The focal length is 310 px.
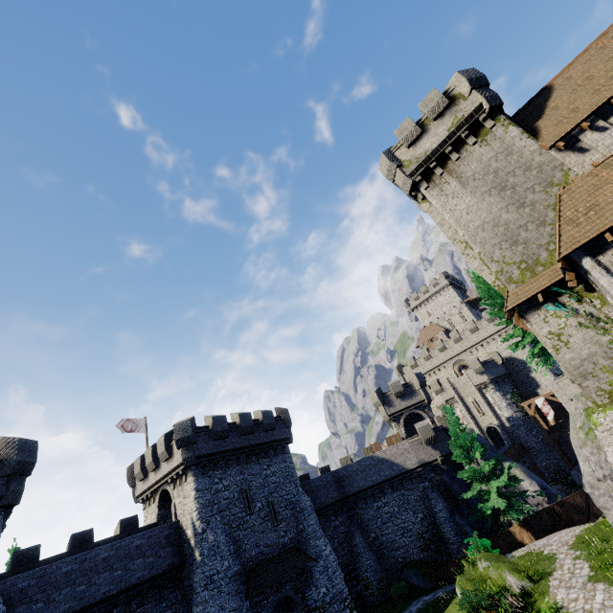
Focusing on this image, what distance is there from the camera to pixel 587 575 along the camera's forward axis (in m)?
12.9

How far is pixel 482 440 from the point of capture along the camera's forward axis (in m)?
33.9

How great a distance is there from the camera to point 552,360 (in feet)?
77.7

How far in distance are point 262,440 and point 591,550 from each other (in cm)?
2167

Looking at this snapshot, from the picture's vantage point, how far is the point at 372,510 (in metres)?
30.3

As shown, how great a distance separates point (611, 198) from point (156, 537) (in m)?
31.6

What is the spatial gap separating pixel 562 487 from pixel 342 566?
2702 centimetres

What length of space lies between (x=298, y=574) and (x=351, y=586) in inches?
294

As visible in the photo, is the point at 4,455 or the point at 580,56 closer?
the point at 4,455

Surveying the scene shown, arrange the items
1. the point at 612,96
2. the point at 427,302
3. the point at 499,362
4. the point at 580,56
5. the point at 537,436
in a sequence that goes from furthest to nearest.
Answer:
the point at 427,302 → the point at 499,362 → the point at 537,436 → the point at 580,56 → the point at 612,96

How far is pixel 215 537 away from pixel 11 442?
13345mm

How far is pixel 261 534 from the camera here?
904 inches

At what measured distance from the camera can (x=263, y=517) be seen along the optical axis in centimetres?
2388

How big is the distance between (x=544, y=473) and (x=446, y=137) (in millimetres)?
42500

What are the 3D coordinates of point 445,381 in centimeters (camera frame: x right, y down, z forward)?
(2180, 1176, 4794)

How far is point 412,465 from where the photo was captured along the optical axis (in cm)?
3059

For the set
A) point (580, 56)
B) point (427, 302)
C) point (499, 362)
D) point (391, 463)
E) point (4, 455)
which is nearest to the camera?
point (4, 455)

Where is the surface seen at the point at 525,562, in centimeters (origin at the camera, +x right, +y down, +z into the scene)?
(1150, 1347, 1611)

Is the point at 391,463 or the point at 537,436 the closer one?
the point at 391,463

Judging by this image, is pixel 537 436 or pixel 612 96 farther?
pixel 537 436

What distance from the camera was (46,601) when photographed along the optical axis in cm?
1647

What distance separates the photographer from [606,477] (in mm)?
15953

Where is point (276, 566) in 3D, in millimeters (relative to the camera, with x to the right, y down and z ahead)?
(-2149, 18520, 21828)
